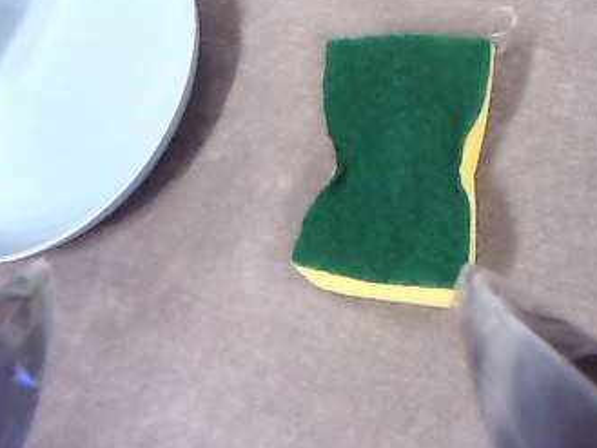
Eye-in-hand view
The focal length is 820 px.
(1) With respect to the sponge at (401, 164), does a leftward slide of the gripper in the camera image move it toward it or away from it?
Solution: Away from it.
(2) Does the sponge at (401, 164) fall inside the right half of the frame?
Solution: Yes.
